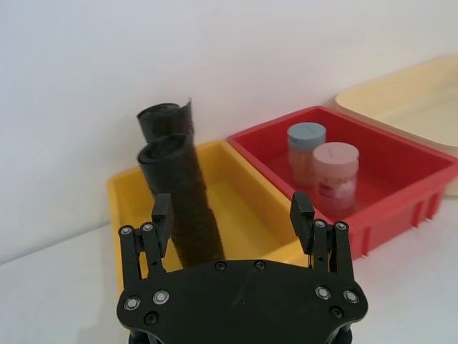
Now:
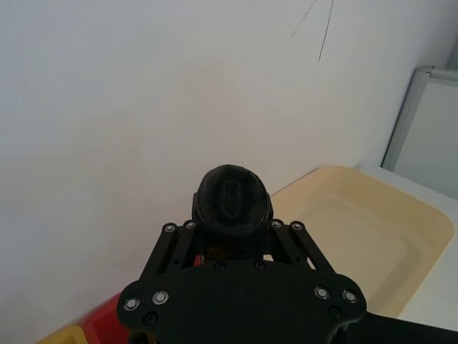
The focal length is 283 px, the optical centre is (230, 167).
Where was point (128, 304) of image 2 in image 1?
on the gripper
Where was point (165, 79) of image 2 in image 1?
out of view
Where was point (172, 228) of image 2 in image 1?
on the gripper
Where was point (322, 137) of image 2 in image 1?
[422, 25]
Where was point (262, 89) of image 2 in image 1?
out of view
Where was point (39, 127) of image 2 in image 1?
out of view
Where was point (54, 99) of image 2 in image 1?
out of view
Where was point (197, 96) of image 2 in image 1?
out of view
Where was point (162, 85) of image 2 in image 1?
out of view
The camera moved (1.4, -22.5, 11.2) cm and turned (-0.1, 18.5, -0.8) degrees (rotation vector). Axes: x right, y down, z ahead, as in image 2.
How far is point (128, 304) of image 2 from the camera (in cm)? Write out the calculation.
Same point in image 1: it moves with the camera, so can't triangulate
Depth by eye: about 10.4 cm
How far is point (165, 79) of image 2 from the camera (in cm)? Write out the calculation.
Same point in image 1: out of view, so can't triangulate
Depth by eye: about 27.2 cm
